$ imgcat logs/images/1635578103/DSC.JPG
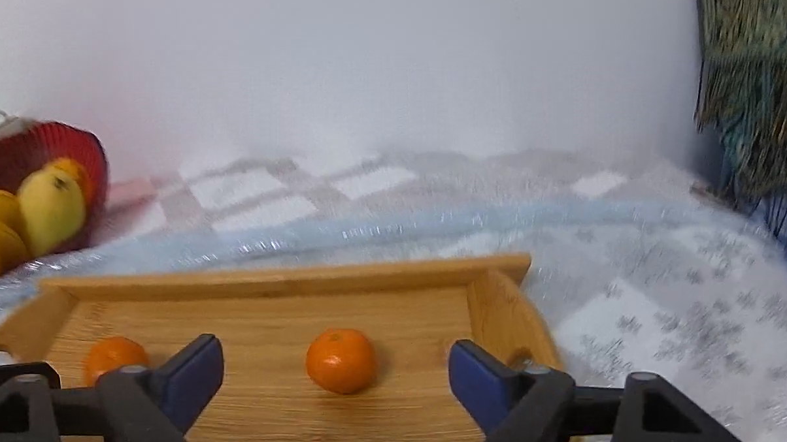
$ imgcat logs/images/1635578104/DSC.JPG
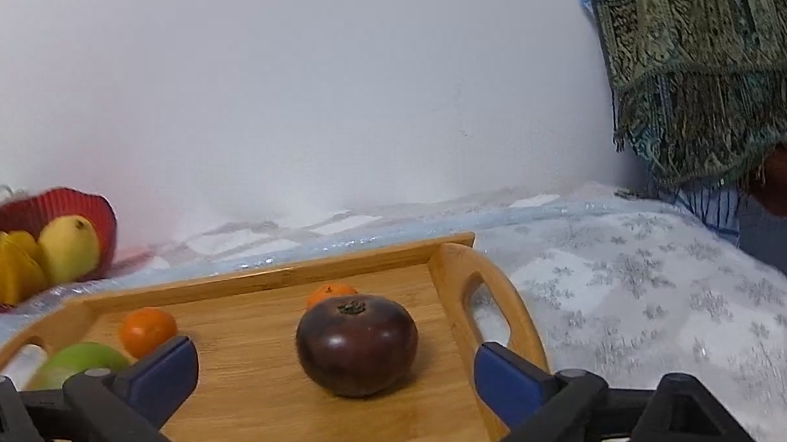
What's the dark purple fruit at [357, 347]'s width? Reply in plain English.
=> Close to 0.065 meters.
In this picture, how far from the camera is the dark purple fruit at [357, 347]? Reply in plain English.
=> About 0.237 meters from the camera.
